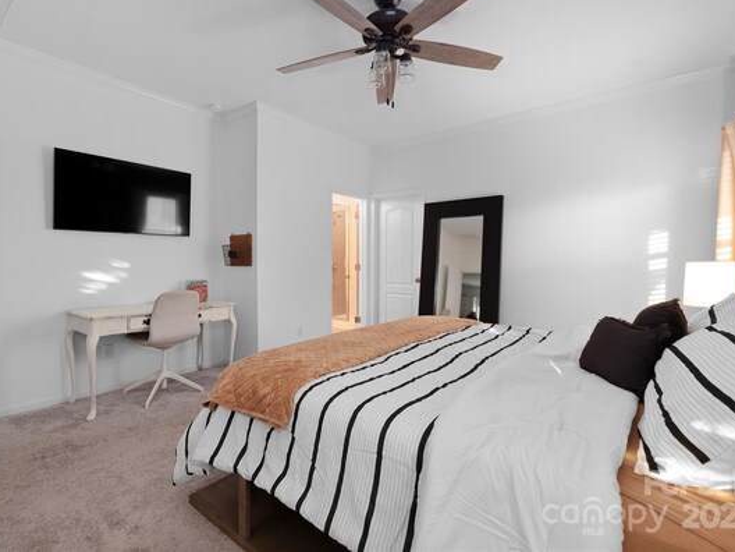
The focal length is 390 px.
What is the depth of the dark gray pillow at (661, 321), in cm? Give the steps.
Edges: (634, 324), (680, 304)
Real span ≈ 22.5 cm
Span in the image = √((680 - 634)² + (324 - 304)²) = 50 px
Depth = focal length · real span / span in the image = 390 · 22.5 / 50 = 175.5 cm
